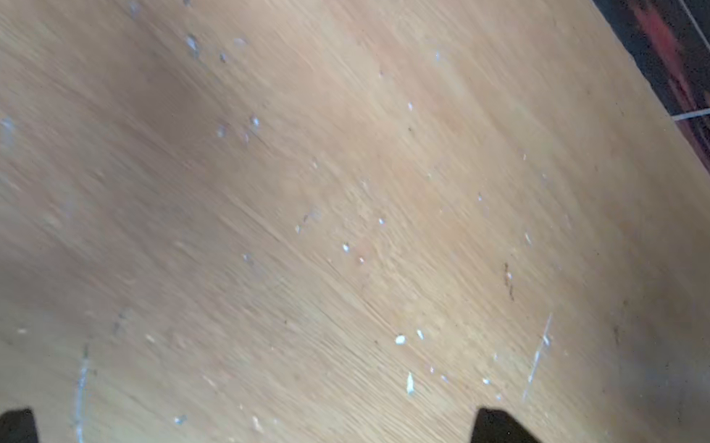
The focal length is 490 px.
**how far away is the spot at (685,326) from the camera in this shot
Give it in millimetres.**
456 millimeters

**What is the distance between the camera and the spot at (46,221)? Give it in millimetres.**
135 millimeters

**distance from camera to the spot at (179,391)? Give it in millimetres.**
161 millimeters

